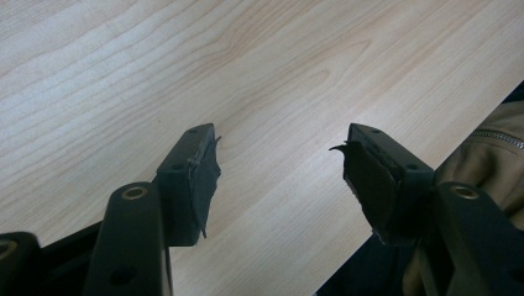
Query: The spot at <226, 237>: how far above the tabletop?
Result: Relative to the tabletop, the height of the spot at <226, 237> is 0.0 in.
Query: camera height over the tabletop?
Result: The lens's height over the tabletop is 7.5 in.
